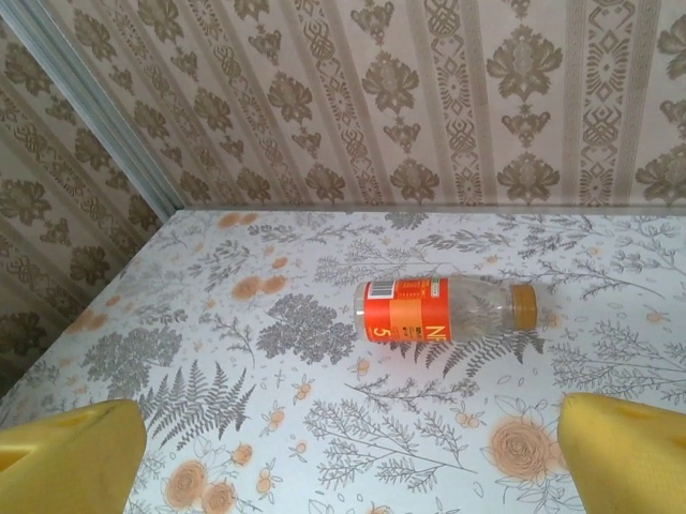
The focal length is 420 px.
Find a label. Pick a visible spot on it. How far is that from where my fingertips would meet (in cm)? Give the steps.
Where the fingertips would meet: pixel (351, 415), depth ≈ 9.3 cm
Label: pixel (403, 310), depth ≈ 37.0 cm
Forward = object depth - fingertip depth = 37.0 - 9.3 = 27.7 cm
Right of the fingertips ≈ 4.9 cm
Down from the fingertips ≈ 1.1 cm
Total distance = √(forward² + right² + down²) = √(27.7² + 4.9² + 1.1²) = 28.2 cm
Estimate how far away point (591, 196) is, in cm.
47.8
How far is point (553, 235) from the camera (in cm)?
45.0
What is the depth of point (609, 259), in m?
0.405
